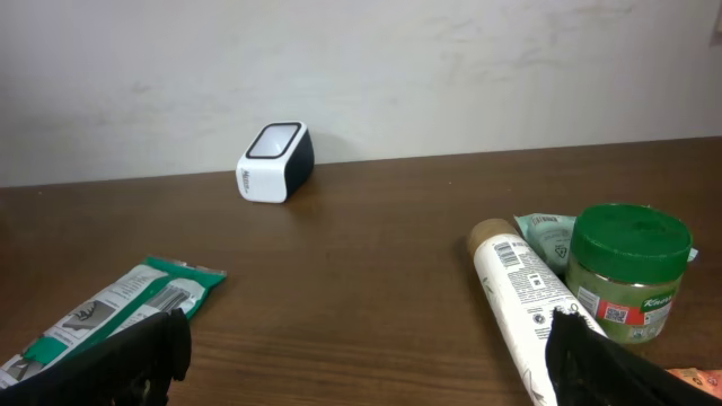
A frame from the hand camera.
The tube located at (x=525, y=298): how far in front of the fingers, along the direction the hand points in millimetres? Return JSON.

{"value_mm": 132}

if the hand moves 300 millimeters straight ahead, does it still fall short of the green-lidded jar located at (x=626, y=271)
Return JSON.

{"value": false}

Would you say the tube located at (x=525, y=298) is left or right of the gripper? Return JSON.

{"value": "right"}

